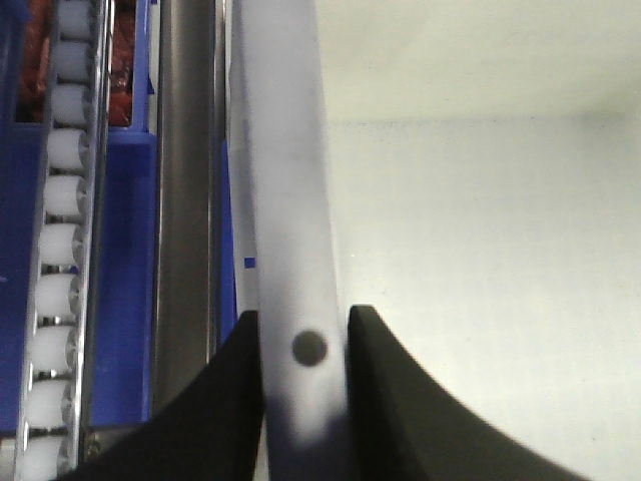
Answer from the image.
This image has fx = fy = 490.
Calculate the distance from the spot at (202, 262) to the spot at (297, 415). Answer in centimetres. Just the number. 24.6
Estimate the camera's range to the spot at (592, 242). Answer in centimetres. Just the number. 32.3
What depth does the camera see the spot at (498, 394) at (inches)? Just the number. 11.3
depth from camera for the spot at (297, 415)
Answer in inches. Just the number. 3.5
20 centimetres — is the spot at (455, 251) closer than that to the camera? no
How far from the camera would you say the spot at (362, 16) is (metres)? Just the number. 0.225
